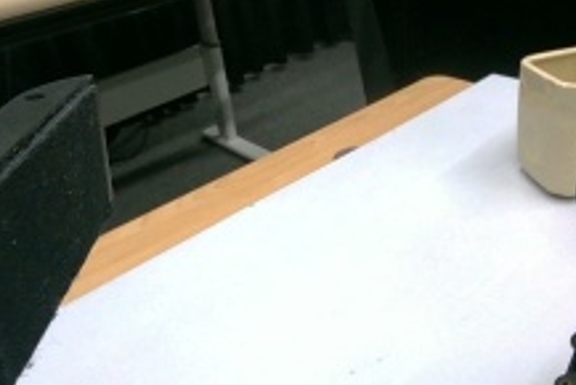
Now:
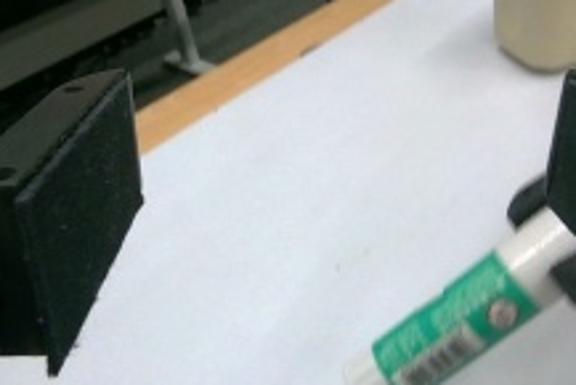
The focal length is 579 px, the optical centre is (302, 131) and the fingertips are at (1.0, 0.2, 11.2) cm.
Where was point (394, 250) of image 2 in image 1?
[407, 362]
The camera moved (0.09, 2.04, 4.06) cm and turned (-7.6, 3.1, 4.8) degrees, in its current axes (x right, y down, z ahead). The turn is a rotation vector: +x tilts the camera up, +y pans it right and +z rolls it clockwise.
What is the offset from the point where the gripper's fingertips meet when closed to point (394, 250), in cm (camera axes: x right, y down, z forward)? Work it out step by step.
Match in image 1: (407, 362)
Lens distortion: small
With the camera's turn undone = (407, 362) rotated by (7.6, -3.1, -4.8) degrees = (386, 268)
Disparity in y = 268 − 250 = 18 px
Pixels from centre = 268 − 131 = 137 px
Depth = (focal length × move down − pixels from centre × move ahead) ÷ disparity = (579 × 2.04 − 137 × 4.06) ÷ 18 = (1181.16 − 556.22) ÷ 18 = 624.94 ÷ 18 = 34.7 cm
Right of the camera = (x − centre x) × depth ÷ focal length = (394 − 302) × 34.7 ÷ 579 = 5.5 cm
Down from the camera = (y − centre y) × depth ÷ focal length = (250 − 131) × 34.7 ÷ 579 = 7.1 cm
From the fingertips = (right, down, depth) − fingertips = (5.5, 7.1, 34.7) − (1.0, 0.2, 11.2) = (4.5, 6.9, 23.5) cm
If I closed now, would that point be between the fingertips? no
